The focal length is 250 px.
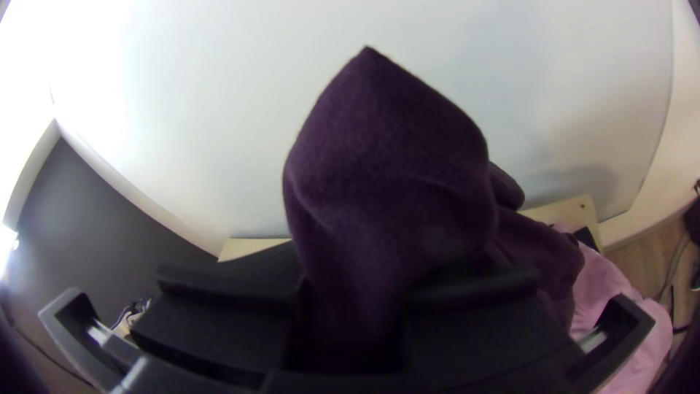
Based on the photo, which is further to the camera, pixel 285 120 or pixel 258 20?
pixel 285 120

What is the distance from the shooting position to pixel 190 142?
508mm

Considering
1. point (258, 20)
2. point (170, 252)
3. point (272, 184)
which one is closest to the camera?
point (258, 20)

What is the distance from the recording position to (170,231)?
4.909 feet

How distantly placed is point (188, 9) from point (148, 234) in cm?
180.0

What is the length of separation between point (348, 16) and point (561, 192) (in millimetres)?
532

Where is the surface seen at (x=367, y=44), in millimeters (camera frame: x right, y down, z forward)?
(20, -152, 286)

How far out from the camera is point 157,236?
1398 millimetres

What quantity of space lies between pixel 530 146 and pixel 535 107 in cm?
8.1

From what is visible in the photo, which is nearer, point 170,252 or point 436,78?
point 436,78

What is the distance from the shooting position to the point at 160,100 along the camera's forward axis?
1.335 feet

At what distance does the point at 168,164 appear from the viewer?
2.047ft

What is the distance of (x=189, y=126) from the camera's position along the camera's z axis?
46.1 centimetres

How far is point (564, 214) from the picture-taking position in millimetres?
300

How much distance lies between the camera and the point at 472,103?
0.316 m

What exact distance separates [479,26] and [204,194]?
838 mm

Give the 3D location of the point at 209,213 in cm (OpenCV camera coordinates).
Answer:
(-54.3, 17.8, 84.6)
